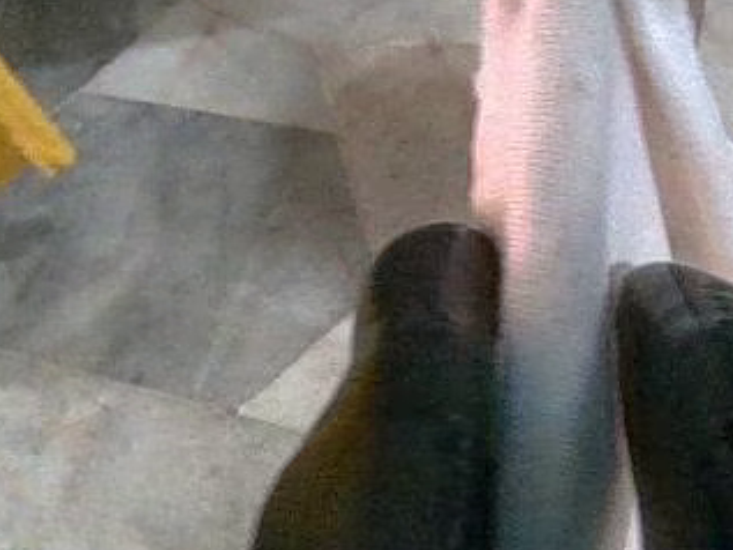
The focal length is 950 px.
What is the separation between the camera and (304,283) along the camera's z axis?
887 mm

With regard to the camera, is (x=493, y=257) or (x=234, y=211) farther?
(x=234, y=211)

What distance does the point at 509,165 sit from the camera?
8.6cm

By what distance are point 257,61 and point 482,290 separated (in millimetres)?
968

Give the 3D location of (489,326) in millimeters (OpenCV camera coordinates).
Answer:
(10, 4, 78)

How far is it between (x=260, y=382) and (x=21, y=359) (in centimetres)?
24.6

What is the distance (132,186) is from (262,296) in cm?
20.4

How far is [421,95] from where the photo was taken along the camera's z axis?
0.945 m

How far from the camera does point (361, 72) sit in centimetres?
97.4

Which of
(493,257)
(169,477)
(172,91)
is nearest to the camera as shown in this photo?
(493,257)

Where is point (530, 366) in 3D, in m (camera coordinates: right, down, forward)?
(0.014, 0.008, 0.080)

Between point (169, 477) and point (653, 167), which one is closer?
point (653, 167)

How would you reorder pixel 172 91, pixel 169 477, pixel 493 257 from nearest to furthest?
1. pixel 493 257
2. pixel 169 477
3. pixel 172 91

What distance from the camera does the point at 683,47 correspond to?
100 millimetres

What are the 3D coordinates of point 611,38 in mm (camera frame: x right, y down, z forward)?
(24, -24, 90)

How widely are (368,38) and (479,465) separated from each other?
96.5 centimetres

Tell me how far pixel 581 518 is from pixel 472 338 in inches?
0.81

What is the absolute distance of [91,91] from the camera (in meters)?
1.058

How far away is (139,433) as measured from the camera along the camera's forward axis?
86.9 centimetres

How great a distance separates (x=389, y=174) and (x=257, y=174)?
5.37 inches

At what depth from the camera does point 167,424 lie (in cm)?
86.6

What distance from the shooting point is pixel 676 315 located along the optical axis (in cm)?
7.6

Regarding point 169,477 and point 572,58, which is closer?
point 572,58
